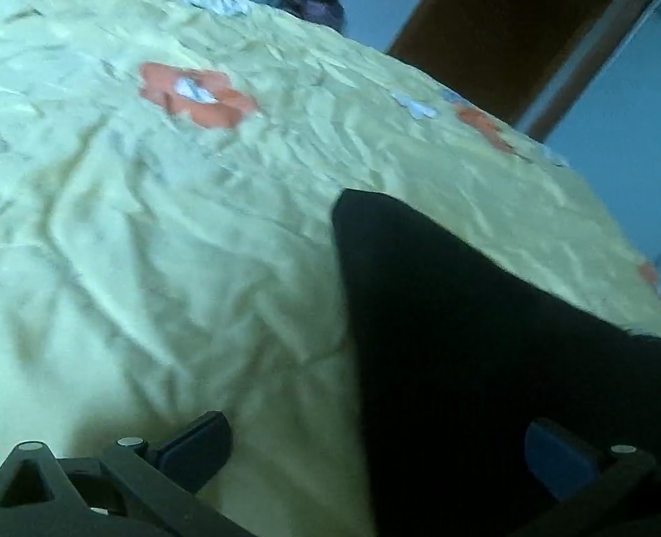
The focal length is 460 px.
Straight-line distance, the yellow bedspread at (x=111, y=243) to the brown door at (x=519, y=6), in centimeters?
Roughly 254.4 centimeters
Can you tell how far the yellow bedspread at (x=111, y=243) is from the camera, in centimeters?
Roughly 18.0 centimeters
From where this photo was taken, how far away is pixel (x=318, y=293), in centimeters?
Roughly 21.8 centimeters
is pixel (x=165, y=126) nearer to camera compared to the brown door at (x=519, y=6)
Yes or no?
Yes
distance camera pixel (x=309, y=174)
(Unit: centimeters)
Roughly 29.2 centimeters
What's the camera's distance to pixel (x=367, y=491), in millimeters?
Roughly 154 millimeters
